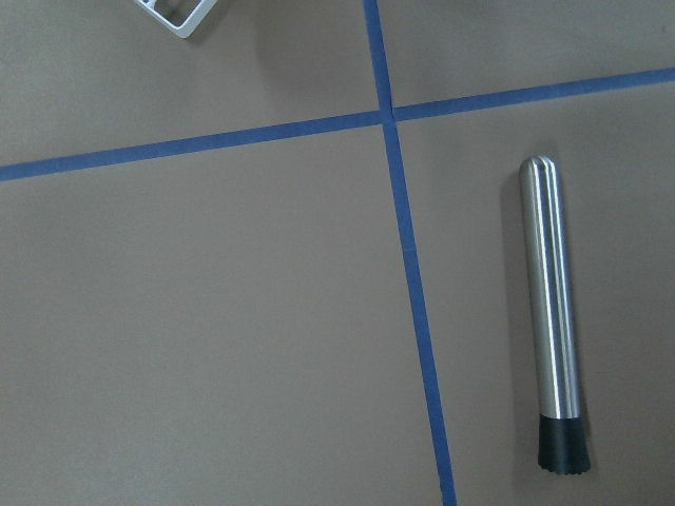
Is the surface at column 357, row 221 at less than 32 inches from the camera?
yes
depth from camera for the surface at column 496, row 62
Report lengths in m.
0.341
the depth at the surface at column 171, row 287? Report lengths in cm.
33.3
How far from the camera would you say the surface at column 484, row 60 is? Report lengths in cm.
34.0
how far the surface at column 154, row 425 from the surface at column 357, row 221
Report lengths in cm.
19.6
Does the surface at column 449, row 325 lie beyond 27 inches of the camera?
no
